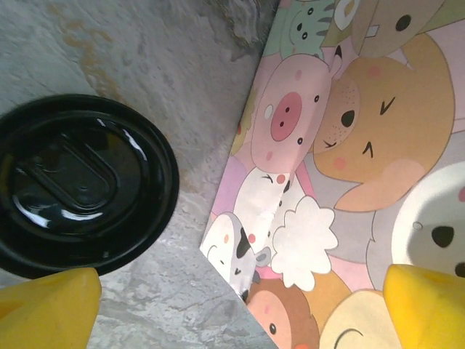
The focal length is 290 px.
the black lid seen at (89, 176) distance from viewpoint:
6 in
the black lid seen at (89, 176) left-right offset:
left by 3 in
